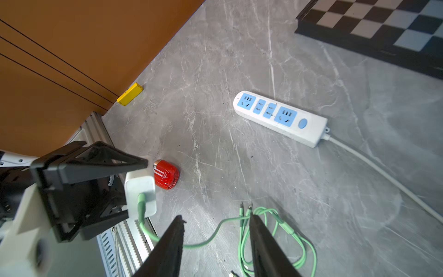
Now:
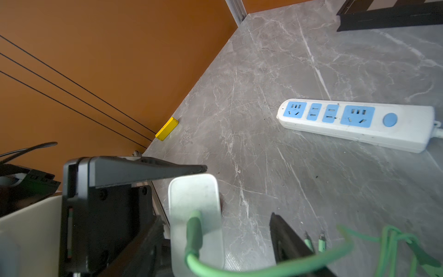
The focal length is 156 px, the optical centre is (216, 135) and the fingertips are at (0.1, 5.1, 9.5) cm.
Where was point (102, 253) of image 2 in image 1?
[80, 211]
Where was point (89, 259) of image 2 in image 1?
[73, 216]
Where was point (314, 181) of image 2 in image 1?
[249, 159]
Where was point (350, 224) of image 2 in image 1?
[263, 190]
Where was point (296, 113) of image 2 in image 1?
[247, 104]
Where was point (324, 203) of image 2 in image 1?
[252, 175]
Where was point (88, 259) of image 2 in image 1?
[72, 216]
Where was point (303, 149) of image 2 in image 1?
[247, 134]
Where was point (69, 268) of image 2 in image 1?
[59, 221]
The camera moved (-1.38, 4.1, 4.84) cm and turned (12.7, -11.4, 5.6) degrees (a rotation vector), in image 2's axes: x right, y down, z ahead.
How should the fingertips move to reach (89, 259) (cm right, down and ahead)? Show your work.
Match in image 1: (73, 216)
Lens distortion: small
With the camera's turn undone = (73, 216) rotated by (-12.7, 11.4, -5.6) degrees = (115, 262)
Parallax in x = 115 - 89 = 26 px
Pixels from centre = 115 - 216 = -101 px
Depth = (focal length × move right - pixels from centre × move ahead) / parallax = (156 × (-1.38) - (-101) × 4.84) / 26 = (-215.28 - (-488.84)) / 26 = 273.56 / 26 = 10.5 cm
Right of the camera ≈ -8.6 cm
Down from the camera ≈ 7.9 cm
From the fingertips = (right, down, depth) - fingertips = (-8.6, 7.9, 10.5) - (0.1, 5.1, 9.5) = (-8.7, 2.8, 1.0) cm
Would the fingertips close on that exact spot? no
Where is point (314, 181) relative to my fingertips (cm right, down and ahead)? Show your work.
Match in image 1: (249, 159)
Lens distortion: small
With the camera's turn undone = (249, 159) rotated by (-12.7, 11.4, -5.6) degrees = (291, 194)
Parallax in x = 291 - 314 = -23 px
Pixels from centre = 291 - 216 = 75 px
Depth = (focal length × move right - pixels from centre × move ahead) / parallax = (156 × (-1.38) - 75 × 4.84) / (-23) = (-215.28 - 363) / (-23) = -578.28 / (-23) = 25.1 cm
Right of the camera ≈ 15.8 cm
Down from the camera ≈ 6.9 cm
From the fingertips = (right, down, depth) - fingertips = (15.8, 6.9, 25.1) - (0.1, 5.1, 9.5) = (15.7, 1.8, 15.6) cm
Would the fingertips close on that exact spot? no
